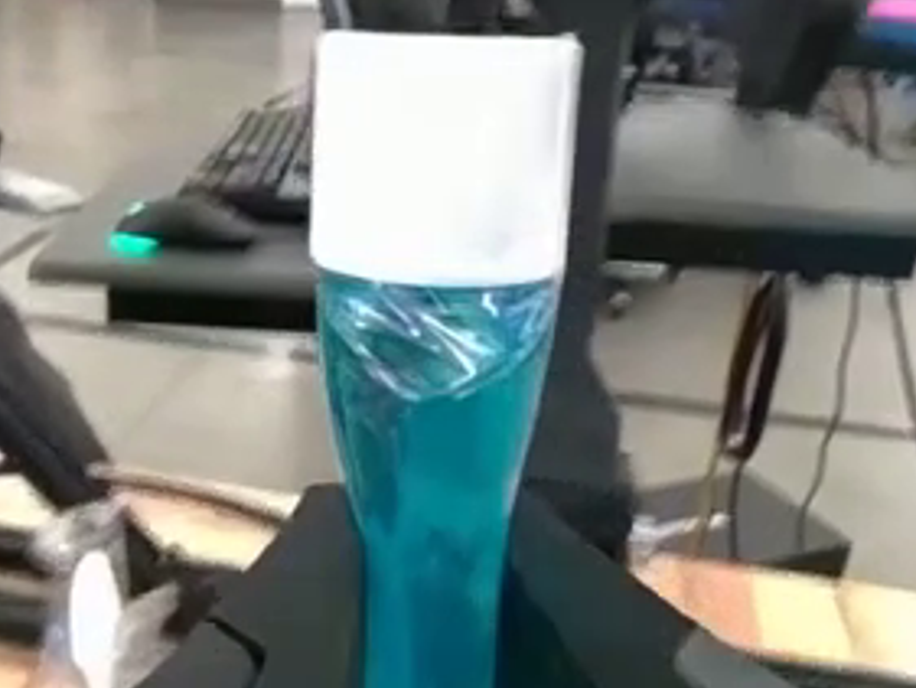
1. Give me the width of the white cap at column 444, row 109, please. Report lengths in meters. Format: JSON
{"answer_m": 0.021}
